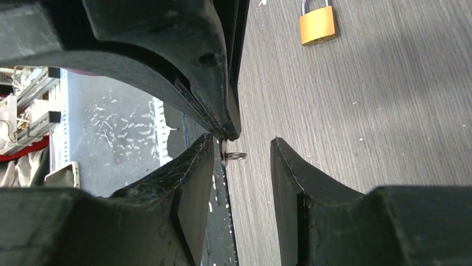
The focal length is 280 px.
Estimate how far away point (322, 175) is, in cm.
9.2
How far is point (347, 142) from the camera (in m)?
0.27
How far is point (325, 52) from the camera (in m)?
0.29
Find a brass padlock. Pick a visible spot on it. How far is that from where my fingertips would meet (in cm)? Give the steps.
Where the fingertips would meet: pixel (241, 141), depth ≈ 14.9 cm
Brass padlock: pixel (318, 31), depth ≈ 28.3 cm
Forward = object depth − fingertip depth = 28.3 − 14.9 = 13.4 cm
Right of the fingertips ≈ 7.4 cm
Down from the fingertips ≈ -9.5 cm
Distance = √(forward² + right² + down²) = √(13.4² + 7.4² + (-9.5)²) = 18.0 cm
